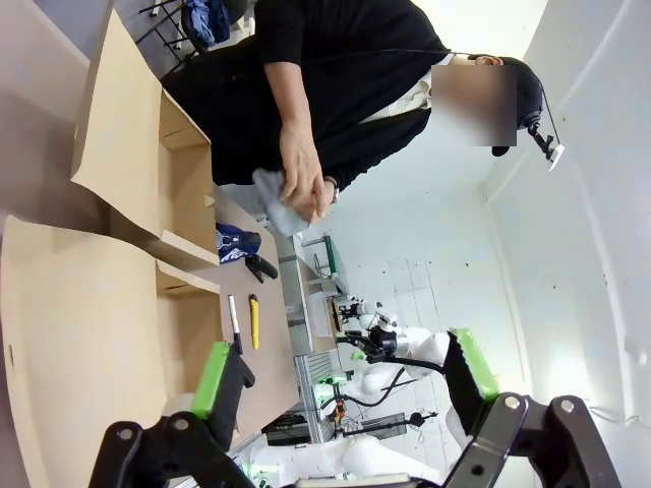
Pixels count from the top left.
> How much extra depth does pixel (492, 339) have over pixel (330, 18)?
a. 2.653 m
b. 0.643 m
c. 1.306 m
a
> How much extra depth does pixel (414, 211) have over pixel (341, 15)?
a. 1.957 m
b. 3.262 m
b
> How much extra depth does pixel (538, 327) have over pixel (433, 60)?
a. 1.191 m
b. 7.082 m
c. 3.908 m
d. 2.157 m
d
